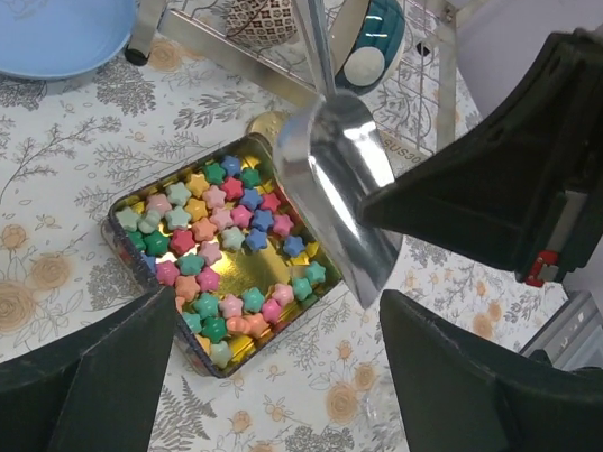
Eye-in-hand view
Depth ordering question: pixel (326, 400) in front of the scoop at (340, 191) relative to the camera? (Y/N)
N

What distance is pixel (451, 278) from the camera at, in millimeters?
Around 604 millimeters.

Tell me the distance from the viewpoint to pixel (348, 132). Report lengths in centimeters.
20.7 centimeters.

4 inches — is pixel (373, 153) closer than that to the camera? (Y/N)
N

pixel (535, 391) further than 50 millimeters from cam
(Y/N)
Y

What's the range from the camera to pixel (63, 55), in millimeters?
Estimated at 394 millimeters.

